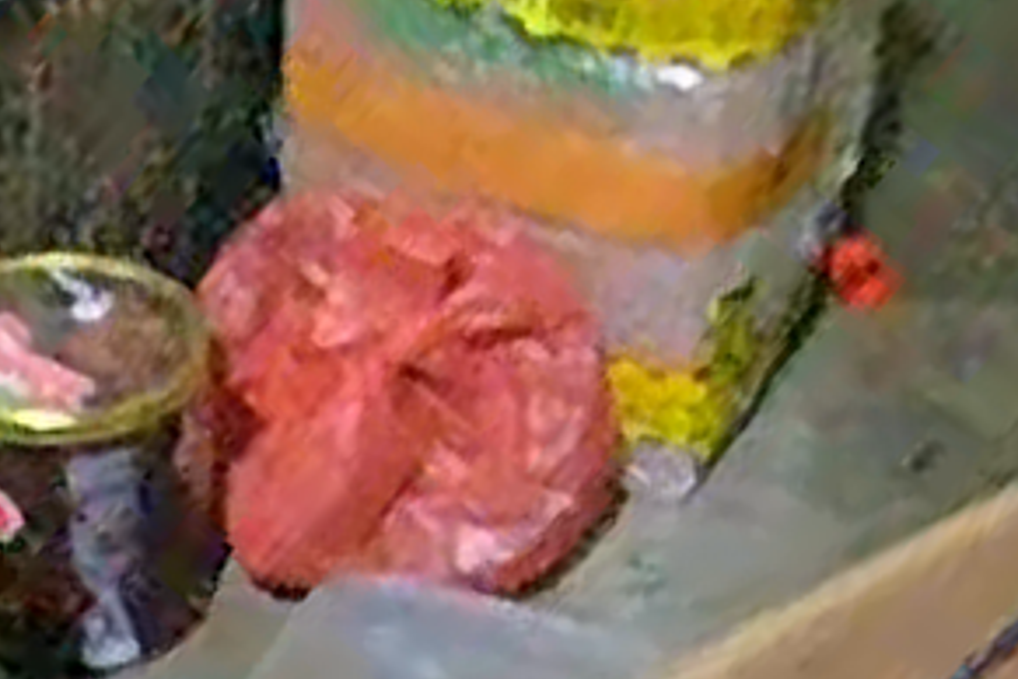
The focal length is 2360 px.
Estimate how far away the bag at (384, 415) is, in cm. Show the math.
Edges: (217, 389), (612, 389)
Real size ≈ 20.6 cm
Size in pixels = 612 - 217 = 395 px
Distance = focal length * real size / size in pixels = 2360 * 20.6 / 395 = 123.1 cm
